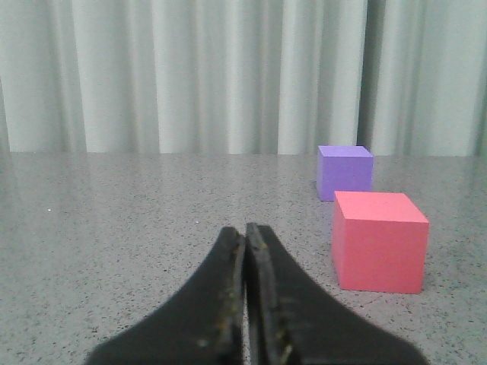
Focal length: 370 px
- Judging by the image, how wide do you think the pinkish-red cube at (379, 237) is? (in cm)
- approximately 7.6 centimetres
